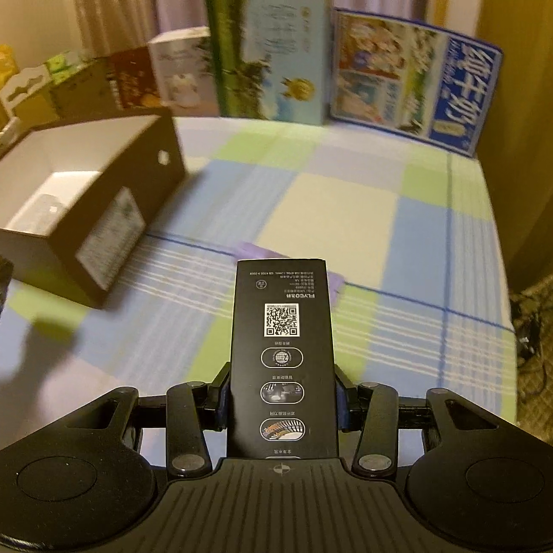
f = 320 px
Would moving the QR code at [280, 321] leftward in the camera view bring it horizontally closer to the blue-bordered poster?
No
To tow the cloth at [396, 214] further from the centre of the photo, which side of it should the rope be tied to, right or left?
Right
If this camera image were flipped horizontally twice, which side of the blue-bordered poster would the QR code be on: left or right?
Left
If someone said the blue-bordered poster is nearer the camera than the QR code, would they be right or wrong?
Wrong
